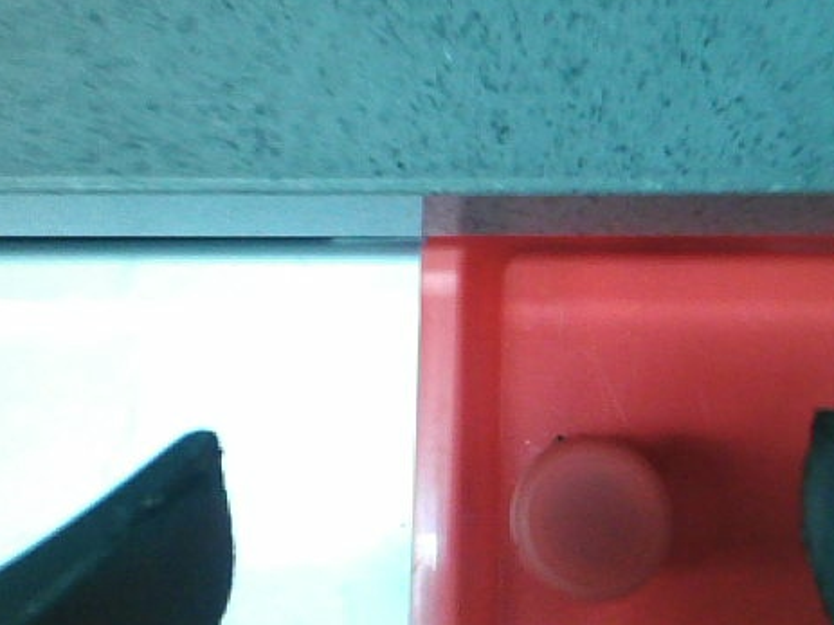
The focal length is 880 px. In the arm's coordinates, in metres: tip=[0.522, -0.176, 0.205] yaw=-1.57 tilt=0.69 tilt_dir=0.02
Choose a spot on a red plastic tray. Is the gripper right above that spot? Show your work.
Red plastic tray: at (692, 350)
Spot straight below the gripper: (540, 516)
Offset right in the image ≈ 0.050 m
Offset up in the image ≈ 0.053 m
Image right, in the arm's axes = (cos(yaw), sin(yaw)) = (cos(-1.57), sin(-1.57)) = (0.001, -1.000)
Image up, in the arm's axes = (-sin(yaw), cos(yaw)) = (1.000, 0.001)
Move = offset right · image right + offset up · image up = 0.050 · (0.001, -1.000) + 0.053 · (1.000, 0.001) = (0.053, -0.050) m
Target = tip + move = (0.522, -0.176) + (0.053, -0.050) = (0.575, -0.226) m
Length of the move = √(0.053² + (-0.050)²) = 0.073 m
Lined up (within 0.02 m)? 0.073 ≥ 0.02, so no
